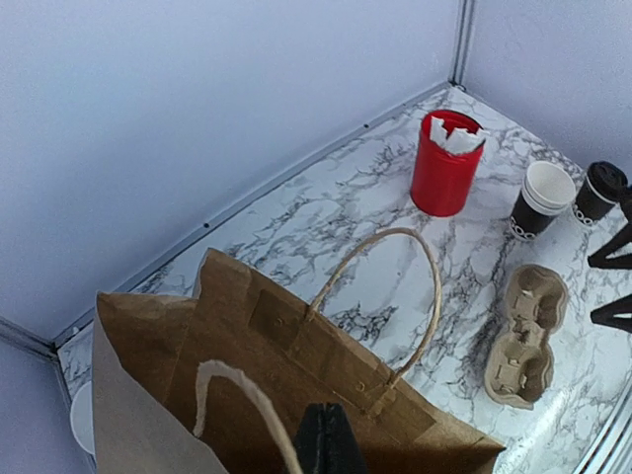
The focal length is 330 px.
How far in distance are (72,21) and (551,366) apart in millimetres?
741

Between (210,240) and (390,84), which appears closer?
(210,240)

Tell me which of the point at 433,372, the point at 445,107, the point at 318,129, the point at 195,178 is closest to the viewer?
the point at 433,372

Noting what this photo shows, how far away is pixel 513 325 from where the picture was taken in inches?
16.14

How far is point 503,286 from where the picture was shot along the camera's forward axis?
1.557 feet

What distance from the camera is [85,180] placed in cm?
39.6

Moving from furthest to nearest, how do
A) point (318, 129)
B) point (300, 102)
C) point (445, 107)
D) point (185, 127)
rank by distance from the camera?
point (445, 107)
point (318, 129)
point (300, 102)
point (185, 127)

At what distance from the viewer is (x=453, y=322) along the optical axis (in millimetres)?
457

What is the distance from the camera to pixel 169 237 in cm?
57.7

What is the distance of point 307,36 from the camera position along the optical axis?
1.571ft

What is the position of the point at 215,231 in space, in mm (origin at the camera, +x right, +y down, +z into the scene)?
(-195, -22, 591)

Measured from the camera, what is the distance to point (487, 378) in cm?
36.6

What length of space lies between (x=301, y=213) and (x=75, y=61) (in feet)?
1.430

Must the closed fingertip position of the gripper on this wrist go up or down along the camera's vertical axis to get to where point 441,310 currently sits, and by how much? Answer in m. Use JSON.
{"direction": "down", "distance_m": 0.047}

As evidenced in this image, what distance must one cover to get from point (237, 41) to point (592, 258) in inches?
21.26

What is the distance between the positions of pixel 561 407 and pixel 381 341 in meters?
0.299

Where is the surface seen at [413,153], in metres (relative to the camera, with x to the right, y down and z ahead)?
(0.185, -0.183, 0.647)

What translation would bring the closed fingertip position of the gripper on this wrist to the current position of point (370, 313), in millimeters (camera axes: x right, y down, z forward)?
(70, 50, 387)

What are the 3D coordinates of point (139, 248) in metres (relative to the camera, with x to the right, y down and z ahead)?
(-0.331, 0.009, 0.544)

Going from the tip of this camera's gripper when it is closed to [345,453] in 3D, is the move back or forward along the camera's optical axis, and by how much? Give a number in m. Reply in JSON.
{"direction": "back", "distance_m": 0.028}

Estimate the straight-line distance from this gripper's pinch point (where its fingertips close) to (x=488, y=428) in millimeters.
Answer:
406

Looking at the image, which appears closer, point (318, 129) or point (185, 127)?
point (185, 127)

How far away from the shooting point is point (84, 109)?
334mm

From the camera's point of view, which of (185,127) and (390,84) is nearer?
(185,127)

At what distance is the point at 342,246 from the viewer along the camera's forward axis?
0.546m

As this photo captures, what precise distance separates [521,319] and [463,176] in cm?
23.1

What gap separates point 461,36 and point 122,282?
970mm
